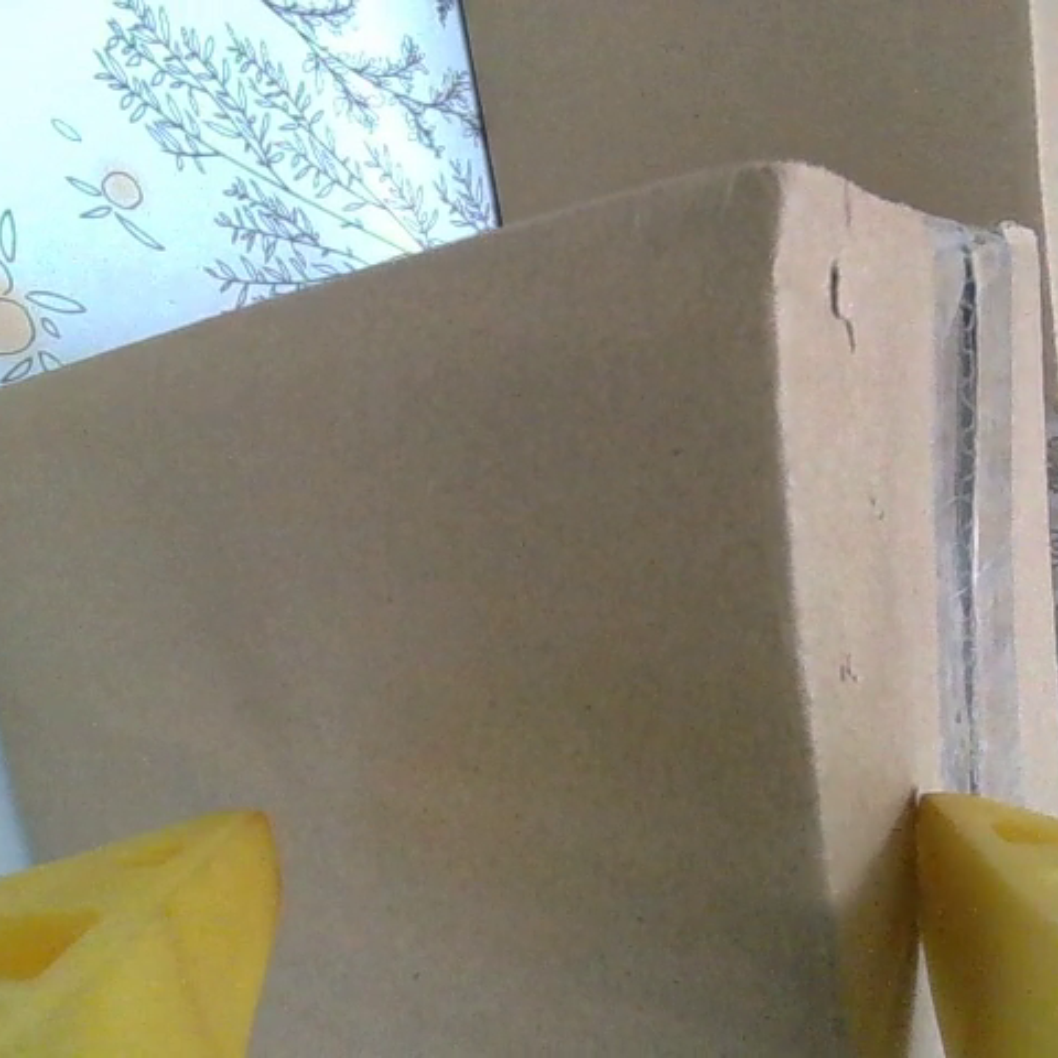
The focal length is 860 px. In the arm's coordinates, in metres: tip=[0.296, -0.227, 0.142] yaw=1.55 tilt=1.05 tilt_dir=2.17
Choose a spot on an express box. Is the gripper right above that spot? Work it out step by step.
Express box: pixel (404, 618)
Where the gripper would land: (581, 844)
Error right in the picture ≈ -0.007 m
Error up in the picture ≈ 0.025 m
Picture right, in the arm's axes = (cos(yaw), sin(yaw)) = (cos(1.55), sin(1.55)) = (0.021, 1.000)
Picture up, in the arm's axes = (-sin(yaw), cos(yaw)) = (-1.000, 0.021)
Move = error right × picture right + error up × picture up = -0.007 × (0.021, 1.000) + 0.025 × (-1.000, 0.021) = (-0.025, -0.006) m
New position = tip + move = (0.296, -0.227) + (-0.025, -0.006) = (0.271, -0.233) m
Distance to move = √((-0.025)² + (-0.006)²) = 0.026 m
Lined up (within 0.02 m)? 0.026 ≥ 0.02, so no
